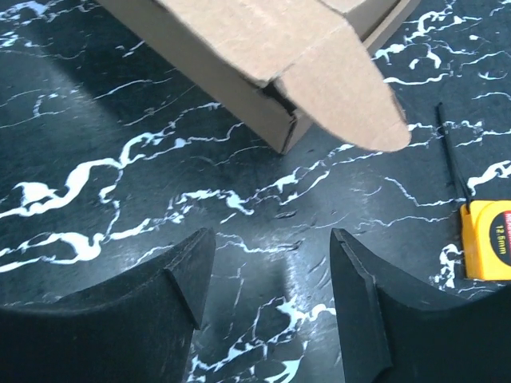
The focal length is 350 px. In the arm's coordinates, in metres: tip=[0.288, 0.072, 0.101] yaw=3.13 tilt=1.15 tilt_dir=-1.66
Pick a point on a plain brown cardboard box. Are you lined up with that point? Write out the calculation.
Plain brown cardboard box: at (271, 53)
Where the gripper would land if lowered vertically: (254, 256)
Offset right in the image ≈ -0.006 m (measured in the arm's xy plane; from this camera angle, the point appears right of the landing spot)
Offset up in the image ≈ 0.050 m
Image right, in the arm's axes = (cos(yaw), sin(yaw)) = (cos(3.13), sin(3.13)) = (-1.000, 0.012)
Image up, in the arm's axes = (-sin(yaw), cos(yaw)) = (-0.012, -1.000)
Move = offset right × image right + offset up × image up = -0.006 × (-1.000, 0.012) + 0.050 × (-0.012, -1.000) = (0.005, -0.050) m
Target = tip + move = (0.288, 0.072) + (0.005, -0.050) = (0.293, 0.022) m
Distance to move = √(0.005² + (-0.050)²) = 0.050 m
Lined up (within 0.02 m)? 0.050 ≥ 0.02, so no
